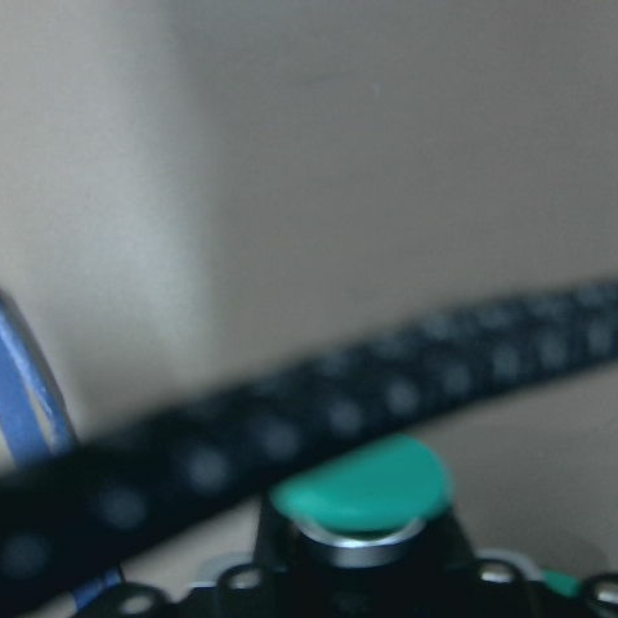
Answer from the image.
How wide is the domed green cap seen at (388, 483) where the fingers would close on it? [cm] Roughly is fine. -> approx. 2 cm
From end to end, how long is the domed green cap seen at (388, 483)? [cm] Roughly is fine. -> approx. 4 cm
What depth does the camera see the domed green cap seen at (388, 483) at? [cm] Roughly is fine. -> approx. 13 cm
